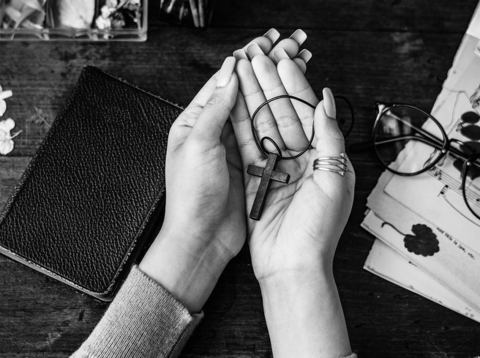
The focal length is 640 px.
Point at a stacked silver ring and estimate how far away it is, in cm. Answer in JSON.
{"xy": [332, 163], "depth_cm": 39.1}
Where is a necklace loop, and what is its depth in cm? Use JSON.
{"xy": [311, 138], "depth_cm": 40.9}
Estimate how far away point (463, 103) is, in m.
0.464
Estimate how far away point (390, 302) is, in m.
0.443
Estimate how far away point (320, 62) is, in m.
0.475
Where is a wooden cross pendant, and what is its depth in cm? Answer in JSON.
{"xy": [265, 183], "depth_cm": 40.2}
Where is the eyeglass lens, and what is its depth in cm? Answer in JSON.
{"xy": [407, 139], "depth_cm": 46.5}
